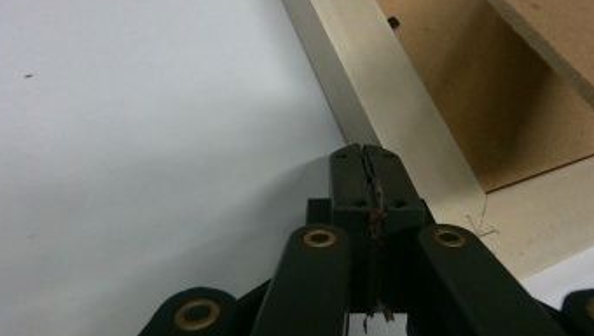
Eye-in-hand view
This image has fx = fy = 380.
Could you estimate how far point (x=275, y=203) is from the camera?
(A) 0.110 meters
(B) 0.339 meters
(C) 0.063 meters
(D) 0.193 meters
(A)

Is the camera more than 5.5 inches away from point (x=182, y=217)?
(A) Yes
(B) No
(B)

